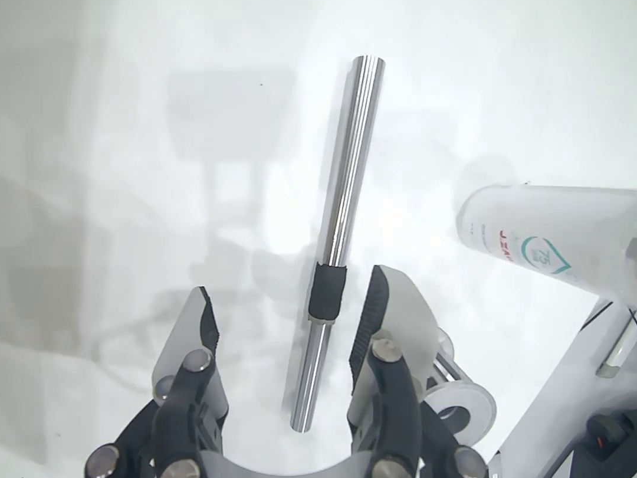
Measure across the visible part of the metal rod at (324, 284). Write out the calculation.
Actual span ≈ 23.8 cm
Edges: (295, 430), (370, 56)
Apparent span = sqrt((370 - 295)^2 + (430 - 56)^2) = 381 px
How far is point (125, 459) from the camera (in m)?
0.067
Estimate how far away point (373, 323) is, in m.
0.098
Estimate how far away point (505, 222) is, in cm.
13.9
